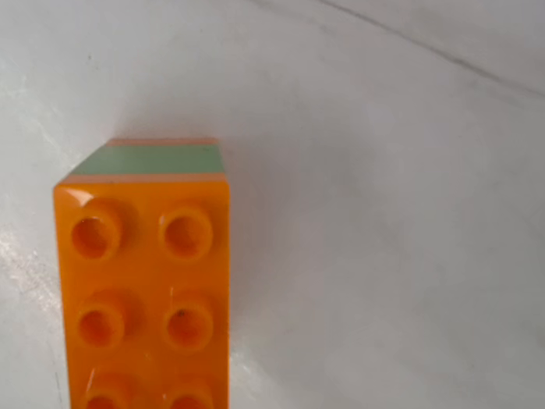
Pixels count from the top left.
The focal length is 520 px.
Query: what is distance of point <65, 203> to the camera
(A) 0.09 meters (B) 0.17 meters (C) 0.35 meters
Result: A
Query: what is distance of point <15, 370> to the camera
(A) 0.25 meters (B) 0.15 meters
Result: B
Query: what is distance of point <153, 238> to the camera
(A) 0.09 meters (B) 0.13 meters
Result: A
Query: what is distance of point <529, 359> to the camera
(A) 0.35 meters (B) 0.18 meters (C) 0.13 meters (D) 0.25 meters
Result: B
